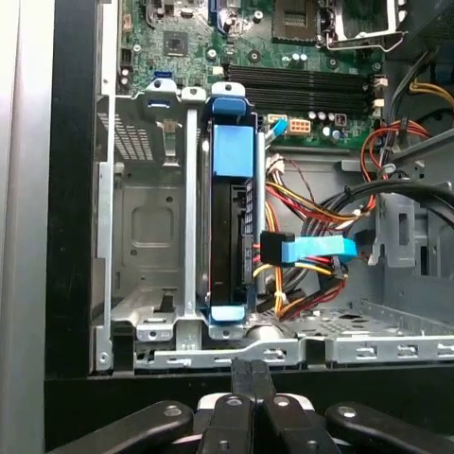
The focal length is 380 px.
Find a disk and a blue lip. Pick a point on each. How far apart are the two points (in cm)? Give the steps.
Disk: pixel (230, 249), depth ≈ 19.2 cm
Blue lip: pixel (228, 313), depth ≈ 18.2 cm
Offset across the image ≈ 3.1 cm
Depth offset = 19.2 - 18.2 = 1.0 cm
Distance = √(offset across the image² + depth offset²) = √(3.1² + 1.0²) = 3.3 cm
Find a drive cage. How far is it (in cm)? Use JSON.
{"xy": [148, 228], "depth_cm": 33.5}
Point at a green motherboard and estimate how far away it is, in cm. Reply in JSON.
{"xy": [204, 48], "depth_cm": 33.4}
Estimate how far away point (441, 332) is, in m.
0.220
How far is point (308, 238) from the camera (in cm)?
16.2
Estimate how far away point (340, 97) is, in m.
0.341
